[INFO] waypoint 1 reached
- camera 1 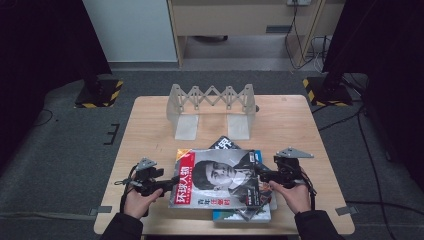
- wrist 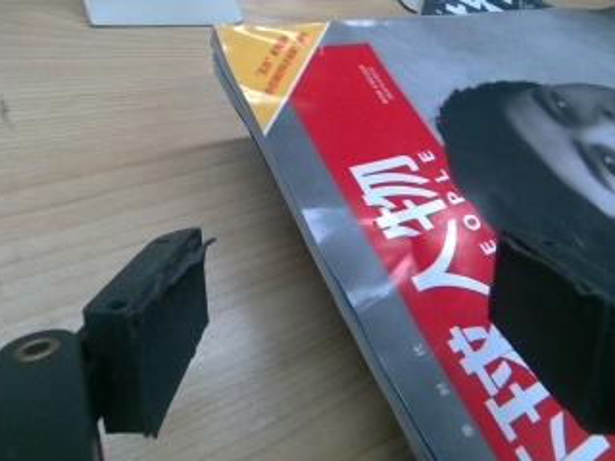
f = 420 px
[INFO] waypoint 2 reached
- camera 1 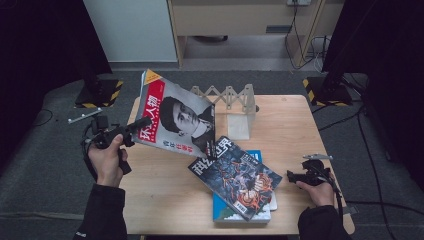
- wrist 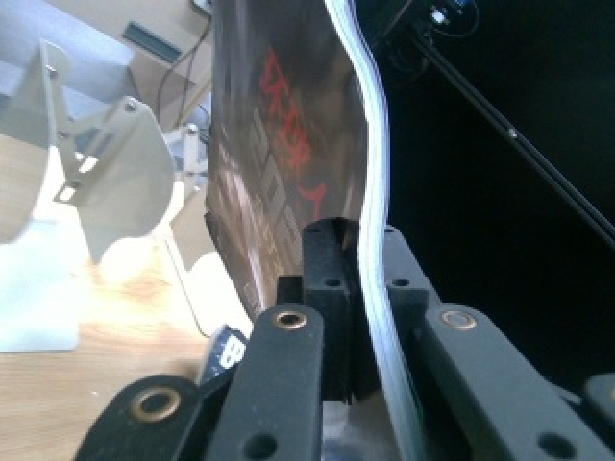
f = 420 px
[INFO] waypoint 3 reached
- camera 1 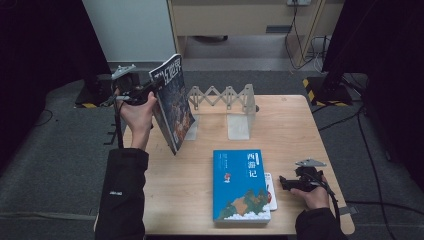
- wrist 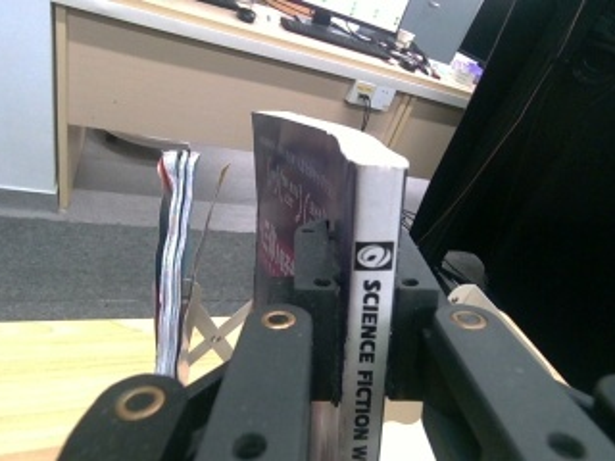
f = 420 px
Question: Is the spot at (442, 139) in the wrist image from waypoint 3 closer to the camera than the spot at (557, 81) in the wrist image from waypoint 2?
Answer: nope

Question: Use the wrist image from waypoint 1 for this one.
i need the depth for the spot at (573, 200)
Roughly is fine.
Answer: 6 in

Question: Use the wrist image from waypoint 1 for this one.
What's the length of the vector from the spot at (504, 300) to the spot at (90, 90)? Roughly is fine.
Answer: 8 in

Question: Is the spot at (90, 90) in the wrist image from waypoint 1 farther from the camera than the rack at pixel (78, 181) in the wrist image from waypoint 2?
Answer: nope

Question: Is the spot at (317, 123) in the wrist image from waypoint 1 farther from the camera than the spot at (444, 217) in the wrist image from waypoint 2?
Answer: nope

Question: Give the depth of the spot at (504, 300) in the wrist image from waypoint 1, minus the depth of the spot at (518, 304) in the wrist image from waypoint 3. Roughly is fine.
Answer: -58 in

